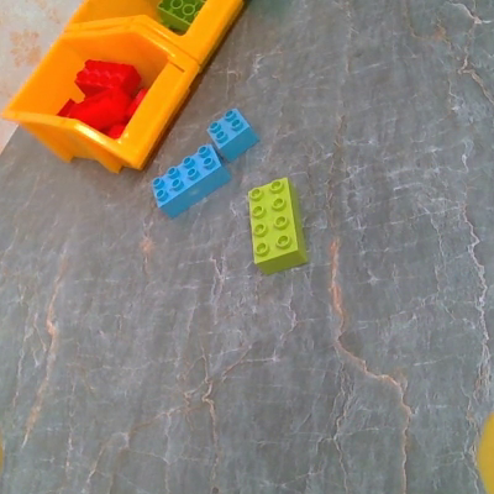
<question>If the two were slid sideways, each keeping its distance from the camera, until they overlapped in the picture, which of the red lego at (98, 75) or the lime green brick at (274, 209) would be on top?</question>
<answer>the lime green brick</answer>
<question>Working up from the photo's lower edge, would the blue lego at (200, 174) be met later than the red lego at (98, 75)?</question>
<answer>no</answer>
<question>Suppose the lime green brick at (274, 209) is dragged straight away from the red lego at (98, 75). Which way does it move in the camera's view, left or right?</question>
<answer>right</answer>
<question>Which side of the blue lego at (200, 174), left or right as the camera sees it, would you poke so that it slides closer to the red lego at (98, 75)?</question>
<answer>right</answer>
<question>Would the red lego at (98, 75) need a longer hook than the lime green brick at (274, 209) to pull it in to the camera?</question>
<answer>yes</answer>
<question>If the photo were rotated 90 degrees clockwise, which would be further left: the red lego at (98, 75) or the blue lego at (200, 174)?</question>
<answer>the blue lego</answer>
